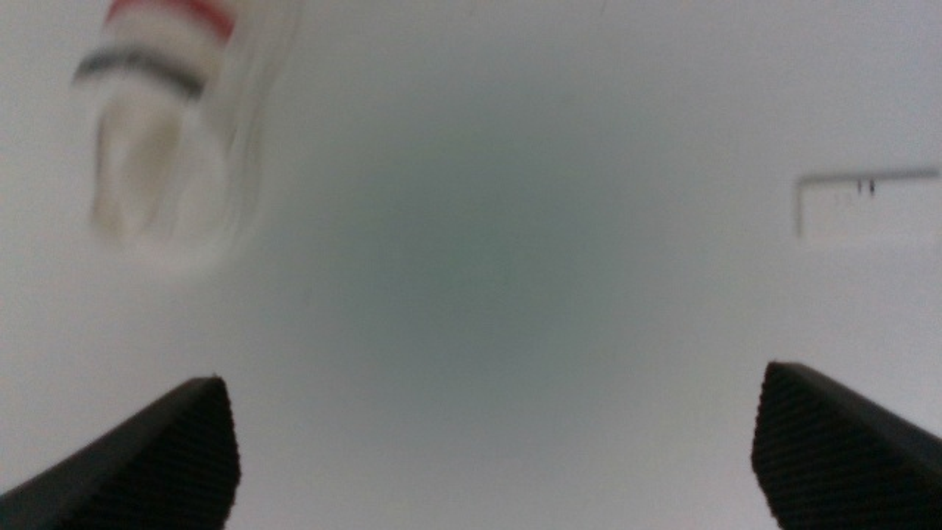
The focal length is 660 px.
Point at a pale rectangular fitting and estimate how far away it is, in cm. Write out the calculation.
Location: (869, 205)
Opposite edges: (868, 172), (869, 240)
Span in pixels = sqrt((869 - 868)**2 + (240 - 172)**2) = 68 px
Actual span ~ 2.6 cm
Distance = focal length * actual span / span in pixels = 660 * 2.6 / 68 = 25.2 cm
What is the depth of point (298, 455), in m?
0.270
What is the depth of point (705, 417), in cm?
26.5
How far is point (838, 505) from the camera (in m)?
0.096
